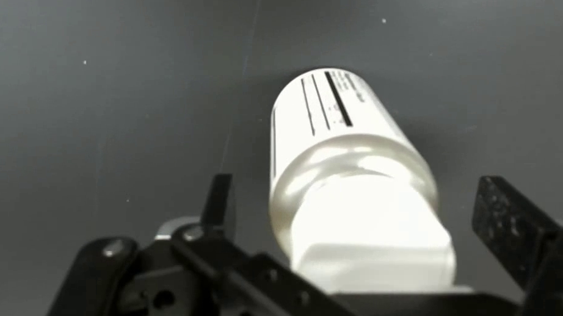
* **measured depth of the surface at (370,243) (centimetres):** 11
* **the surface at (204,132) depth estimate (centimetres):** 21
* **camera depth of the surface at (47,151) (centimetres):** 21
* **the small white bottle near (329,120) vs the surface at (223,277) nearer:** surface at (223,277)
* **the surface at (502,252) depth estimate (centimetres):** 14
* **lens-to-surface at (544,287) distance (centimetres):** 9
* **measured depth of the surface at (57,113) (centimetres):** 20
